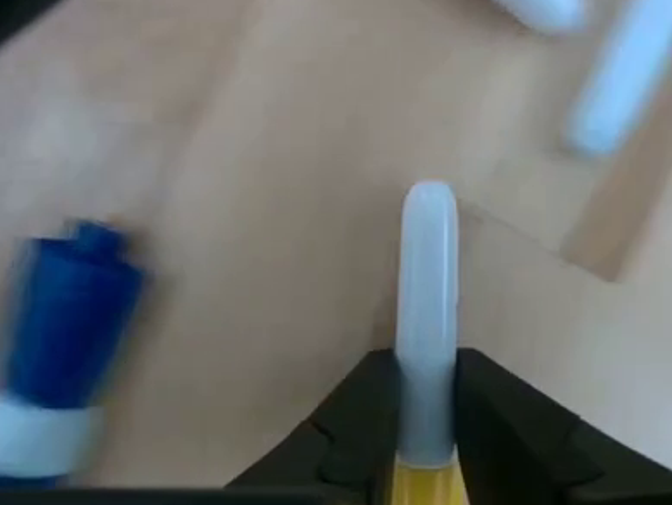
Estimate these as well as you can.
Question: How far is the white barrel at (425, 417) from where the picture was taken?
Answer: 9.6 centimeters

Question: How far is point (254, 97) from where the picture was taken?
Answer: 10.3 centimeters

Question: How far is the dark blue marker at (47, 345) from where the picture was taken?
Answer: 8.9 centimeters

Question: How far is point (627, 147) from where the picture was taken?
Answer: 11.1 centimeters

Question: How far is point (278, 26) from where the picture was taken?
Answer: 10.2 centimeters

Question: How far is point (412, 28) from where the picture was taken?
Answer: 10.5 centimeters

